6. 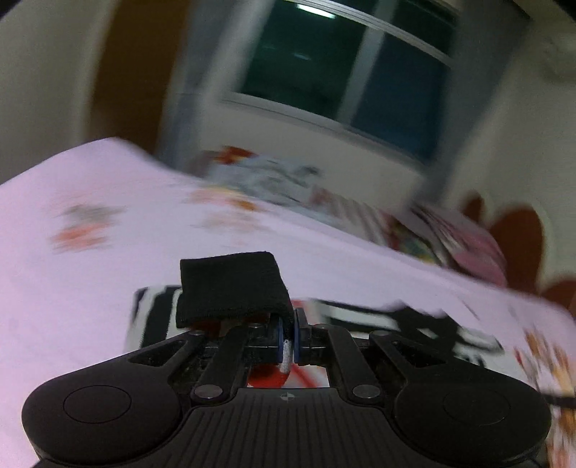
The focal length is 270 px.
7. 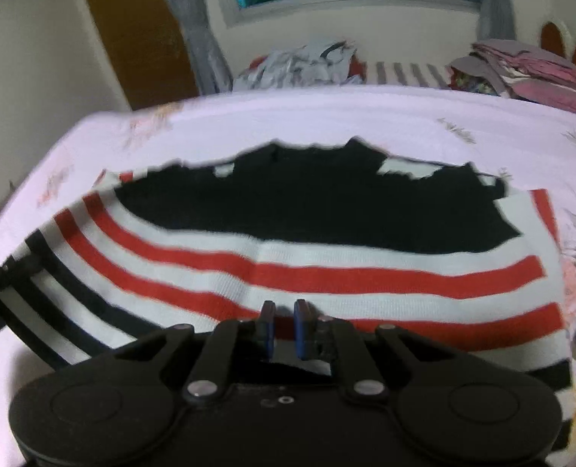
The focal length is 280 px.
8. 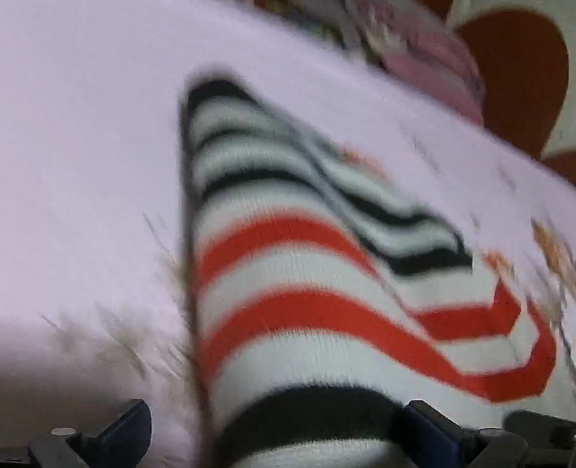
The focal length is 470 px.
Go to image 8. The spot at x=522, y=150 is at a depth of one hundred forty-one centimetres.
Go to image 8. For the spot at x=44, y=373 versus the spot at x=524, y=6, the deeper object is the spot at x=524, y=6.
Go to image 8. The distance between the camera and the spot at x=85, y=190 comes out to eighteen centimetres.
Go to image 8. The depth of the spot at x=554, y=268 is fifty-five centimetres.
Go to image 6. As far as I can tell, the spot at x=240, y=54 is one hundred fifty-one centimetres from the camera.
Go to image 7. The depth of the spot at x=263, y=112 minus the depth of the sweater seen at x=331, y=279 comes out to twenty-four centimetres.
